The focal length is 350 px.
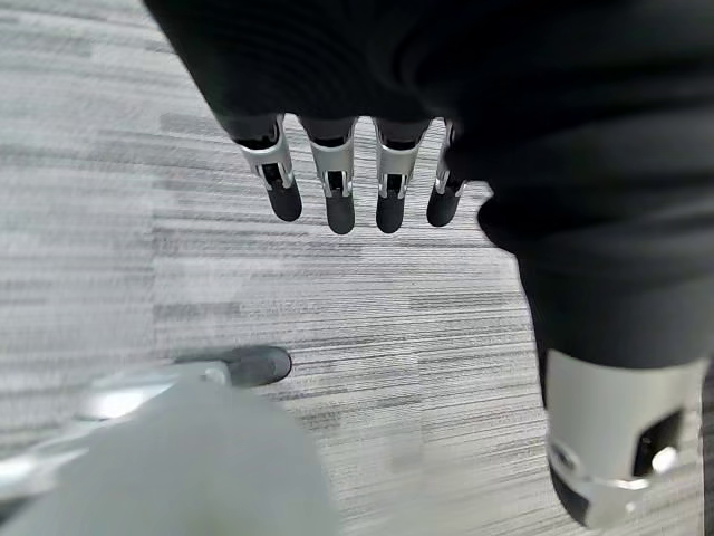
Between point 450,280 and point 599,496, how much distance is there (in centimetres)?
57.7

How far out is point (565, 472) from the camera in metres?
0.076

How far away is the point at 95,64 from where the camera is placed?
48.6 cm

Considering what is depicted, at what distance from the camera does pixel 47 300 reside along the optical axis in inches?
18.22

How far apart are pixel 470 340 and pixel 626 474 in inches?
23.70

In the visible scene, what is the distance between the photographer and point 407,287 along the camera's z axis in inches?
24.10

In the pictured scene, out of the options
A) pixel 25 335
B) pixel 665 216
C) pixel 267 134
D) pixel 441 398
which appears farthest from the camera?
pixel 441 398

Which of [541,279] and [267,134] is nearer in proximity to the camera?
[541,279]

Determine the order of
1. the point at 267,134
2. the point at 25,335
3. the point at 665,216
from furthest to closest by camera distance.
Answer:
the point at 25,335
the point at 267,134
the point at 665,216

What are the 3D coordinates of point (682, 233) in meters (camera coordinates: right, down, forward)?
(0.044, -0.007, 0.048)

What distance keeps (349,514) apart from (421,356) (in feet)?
0.933

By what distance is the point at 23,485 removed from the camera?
20.4cm

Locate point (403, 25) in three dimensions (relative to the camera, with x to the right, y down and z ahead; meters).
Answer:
(0.006, -0.039, 0.052)

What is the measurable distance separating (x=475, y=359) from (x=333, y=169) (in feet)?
1.890

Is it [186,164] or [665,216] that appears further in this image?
[186,164]

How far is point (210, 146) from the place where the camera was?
52.2 centimetres

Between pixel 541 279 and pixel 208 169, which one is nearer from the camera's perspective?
pixel 541 279

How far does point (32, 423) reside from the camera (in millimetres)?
459

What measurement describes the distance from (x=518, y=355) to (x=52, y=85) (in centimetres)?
85.3

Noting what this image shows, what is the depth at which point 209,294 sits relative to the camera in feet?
1.702

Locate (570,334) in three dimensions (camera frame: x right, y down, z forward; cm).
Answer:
(3.7, 0.8, 6.2)

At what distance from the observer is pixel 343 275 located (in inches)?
22.78

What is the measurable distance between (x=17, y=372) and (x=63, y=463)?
13.53 inches
